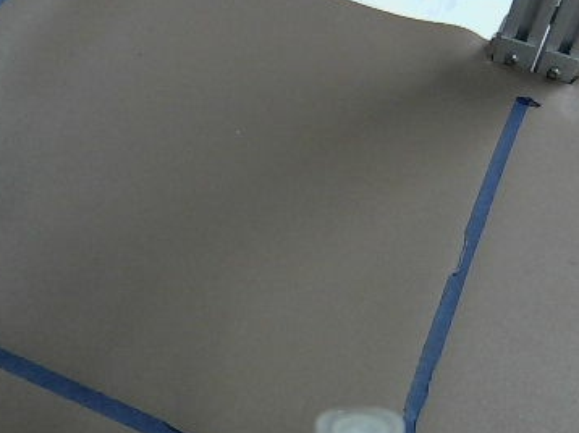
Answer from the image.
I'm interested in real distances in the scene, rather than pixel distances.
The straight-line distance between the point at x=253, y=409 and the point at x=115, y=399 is 7 centimeters.
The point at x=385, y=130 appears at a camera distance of 52 centimeters.
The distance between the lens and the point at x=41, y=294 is 41 centimeters.
